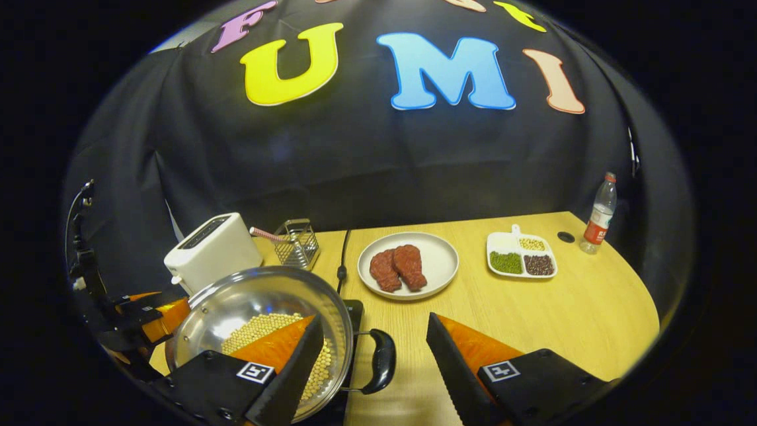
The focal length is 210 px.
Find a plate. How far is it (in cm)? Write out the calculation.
Pixel: (439, 257)
Edges: (358, 266), (457, 266)
Size in the image = 457 − 358 = 99 px
Physical size ≈ 20.3 cm
Distance from the camera = focal length × physical size / size in the image = 210 × 20.3 / 99 = 43.1 cm
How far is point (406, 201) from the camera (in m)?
0.587
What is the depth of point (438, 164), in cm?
52.1
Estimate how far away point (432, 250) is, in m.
0.464
